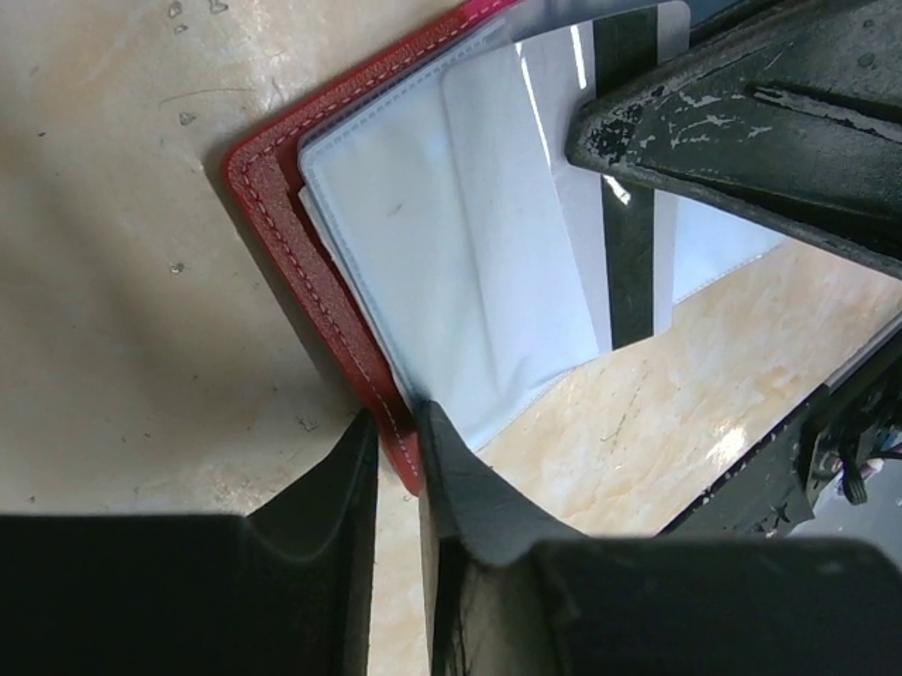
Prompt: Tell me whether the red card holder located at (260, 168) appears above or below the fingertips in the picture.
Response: above

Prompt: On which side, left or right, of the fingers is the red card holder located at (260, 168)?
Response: left

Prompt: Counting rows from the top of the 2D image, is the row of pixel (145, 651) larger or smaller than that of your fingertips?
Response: larger

